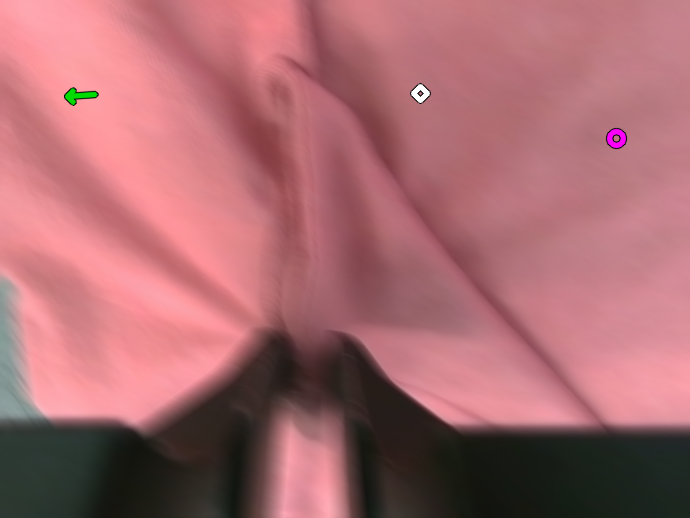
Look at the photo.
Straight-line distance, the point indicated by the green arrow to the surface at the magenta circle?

It comes to 13.4 cm.

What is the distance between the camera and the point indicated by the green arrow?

Roughly 12.6 cm from the viewpoint.

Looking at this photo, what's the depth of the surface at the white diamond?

I'd estimate 13.1 cm.

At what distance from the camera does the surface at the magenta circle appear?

Around 13.9 cm.

